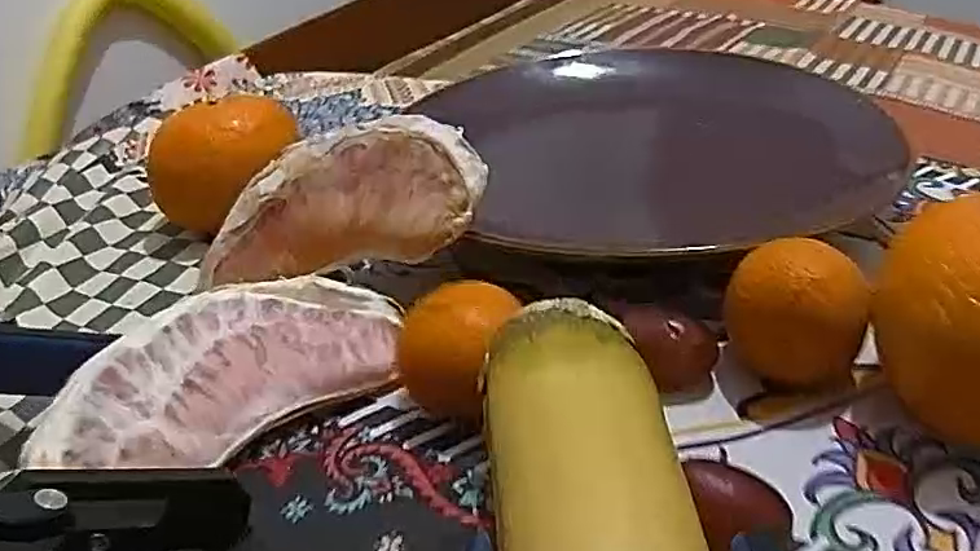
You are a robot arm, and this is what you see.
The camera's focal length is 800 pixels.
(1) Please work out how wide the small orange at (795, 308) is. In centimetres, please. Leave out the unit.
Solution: 3.5
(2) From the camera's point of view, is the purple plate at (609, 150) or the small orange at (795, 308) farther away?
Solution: purple plate
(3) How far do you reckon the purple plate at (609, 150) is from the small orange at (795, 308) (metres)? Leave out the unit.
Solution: 0.140
